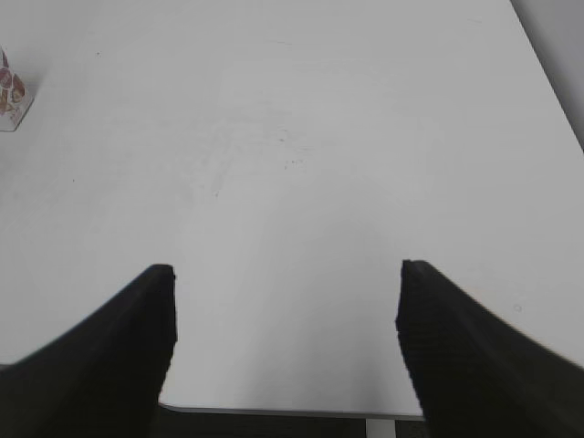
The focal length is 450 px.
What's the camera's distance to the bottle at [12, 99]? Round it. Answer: 46 cm.
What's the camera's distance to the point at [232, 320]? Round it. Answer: 37 cm.
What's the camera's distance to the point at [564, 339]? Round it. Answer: 36 cm.
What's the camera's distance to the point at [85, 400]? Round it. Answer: 7 cm.
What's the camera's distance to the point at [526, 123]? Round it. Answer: 51 cm.
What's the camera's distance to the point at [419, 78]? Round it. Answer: 55 cm.
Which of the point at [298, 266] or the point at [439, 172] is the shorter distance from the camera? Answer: The point at [298, 266].
